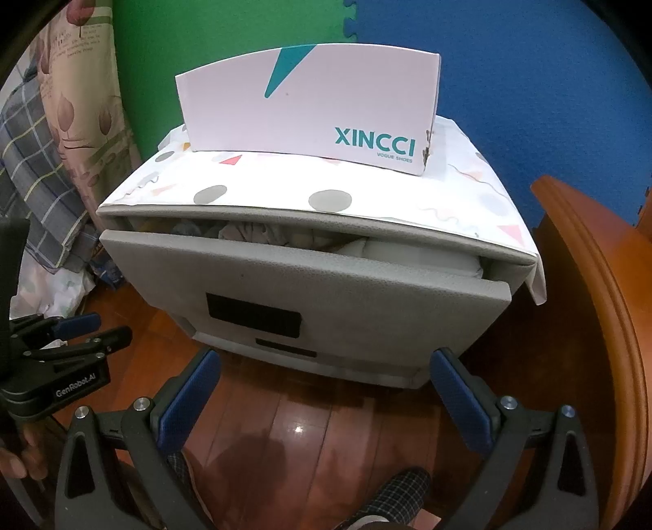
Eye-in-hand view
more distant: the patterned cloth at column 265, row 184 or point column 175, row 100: point column 175, row 100
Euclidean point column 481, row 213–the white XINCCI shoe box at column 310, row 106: 6 in
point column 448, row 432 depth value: 17 in
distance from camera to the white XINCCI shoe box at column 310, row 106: 7 in
